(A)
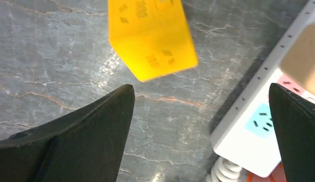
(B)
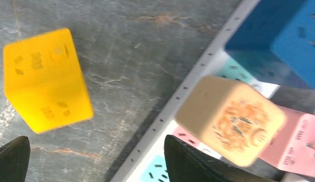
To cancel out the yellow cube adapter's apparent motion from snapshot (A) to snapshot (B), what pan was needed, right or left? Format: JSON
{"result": "left"}
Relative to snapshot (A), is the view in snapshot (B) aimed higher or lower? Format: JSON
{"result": "higher"}
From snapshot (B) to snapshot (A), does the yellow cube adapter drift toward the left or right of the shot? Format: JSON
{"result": "right"}
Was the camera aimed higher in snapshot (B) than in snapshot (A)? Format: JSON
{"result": "yes"}
